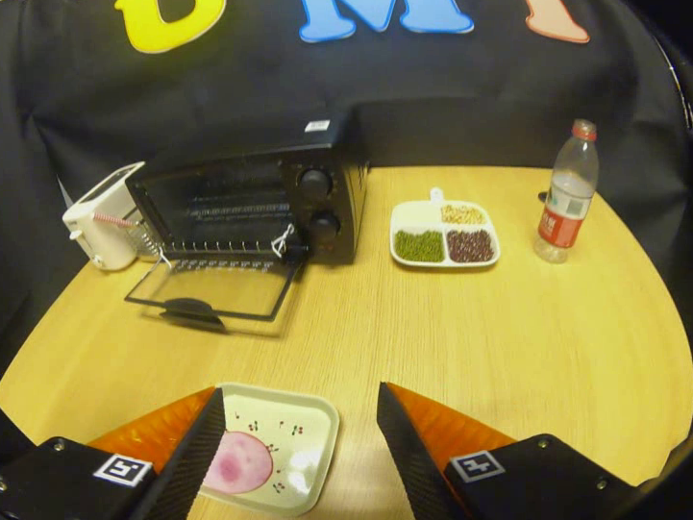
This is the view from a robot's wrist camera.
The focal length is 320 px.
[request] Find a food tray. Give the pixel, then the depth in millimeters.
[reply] (296, 459), 218 mm
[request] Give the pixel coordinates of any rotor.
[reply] Not found.
